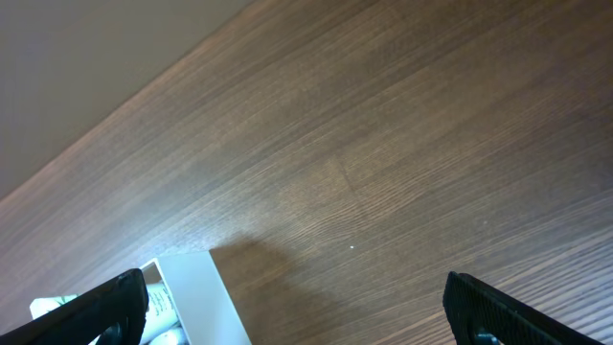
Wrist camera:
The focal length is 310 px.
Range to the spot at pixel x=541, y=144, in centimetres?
Roughly 34.4 cm.
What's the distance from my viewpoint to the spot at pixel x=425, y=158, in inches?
Roughly 14.9 in.
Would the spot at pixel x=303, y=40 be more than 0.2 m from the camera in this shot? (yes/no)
Yes.
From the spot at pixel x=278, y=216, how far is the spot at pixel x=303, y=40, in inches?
Roughly 10.1 in.
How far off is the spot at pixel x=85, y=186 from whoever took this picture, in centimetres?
Roughly 53.5 cm.
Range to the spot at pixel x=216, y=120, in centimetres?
Roughly 47.7 cm.
